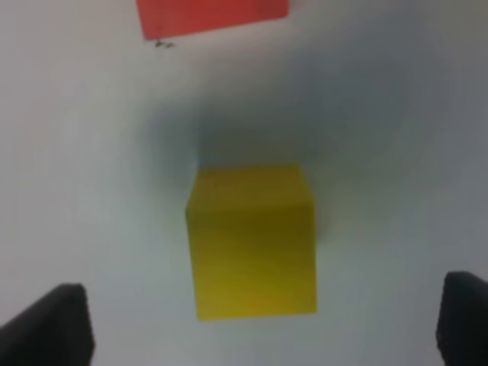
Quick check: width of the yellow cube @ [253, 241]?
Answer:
roughly 4.1 cm
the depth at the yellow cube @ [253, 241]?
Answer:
roughly 15.1 cm
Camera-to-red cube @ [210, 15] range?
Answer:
roughly 13.0 cm
